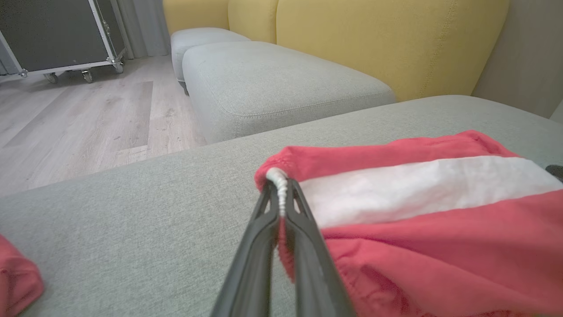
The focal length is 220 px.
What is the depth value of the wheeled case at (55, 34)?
1653mm
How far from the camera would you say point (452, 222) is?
117mm
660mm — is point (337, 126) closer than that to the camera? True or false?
true
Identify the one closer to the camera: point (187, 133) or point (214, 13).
point (187, 133)
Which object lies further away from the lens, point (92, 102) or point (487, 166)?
point (92, 102)
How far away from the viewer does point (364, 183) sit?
133mm
